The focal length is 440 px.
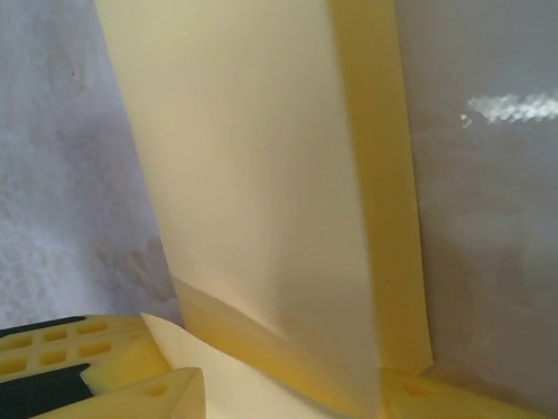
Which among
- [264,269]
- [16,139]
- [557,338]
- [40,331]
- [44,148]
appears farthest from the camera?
[16,139]

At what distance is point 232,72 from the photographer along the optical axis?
0.09 meters

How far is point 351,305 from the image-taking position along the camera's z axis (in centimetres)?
8.3

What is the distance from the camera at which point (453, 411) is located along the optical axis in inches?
2.72

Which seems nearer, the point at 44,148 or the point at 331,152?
the point at 331,152

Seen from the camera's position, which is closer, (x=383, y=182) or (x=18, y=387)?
(x=383, y=182)

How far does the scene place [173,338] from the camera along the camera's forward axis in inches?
5.38

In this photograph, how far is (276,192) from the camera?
0.295ft

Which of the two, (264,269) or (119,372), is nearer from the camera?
(264,269)

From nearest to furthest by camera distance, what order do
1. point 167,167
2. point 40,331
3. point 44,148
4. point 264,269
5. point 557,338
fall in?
1. point 557,338
2. point 264,269
3. point 167,167
4. point 40,331
5. point 44,148

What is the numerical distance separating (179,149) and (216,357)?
0.185ft

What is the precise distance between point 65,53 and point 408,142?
5.76 inches

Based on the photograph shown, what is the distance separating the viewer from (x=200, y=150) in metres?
0.11

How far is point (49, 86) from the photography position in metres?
0.19

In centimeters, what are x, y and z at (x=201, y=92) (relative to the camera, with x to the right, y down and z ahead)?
(-1.7, -2.6, 9.9)

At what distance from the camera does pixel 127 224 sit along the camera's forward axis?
170 mm

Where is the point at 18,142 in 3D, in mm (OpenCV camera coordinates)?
(-139, -36, 237)

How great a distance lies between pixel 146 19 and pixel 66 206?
0.431ft

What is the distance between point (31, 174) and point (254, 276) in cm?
18.5

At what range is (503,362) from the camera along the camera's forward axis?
77 mm

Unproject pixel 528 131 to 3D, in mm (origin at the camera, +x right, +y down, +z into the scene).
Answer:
(37, -12, 66)

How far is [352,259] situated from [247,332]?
46mm
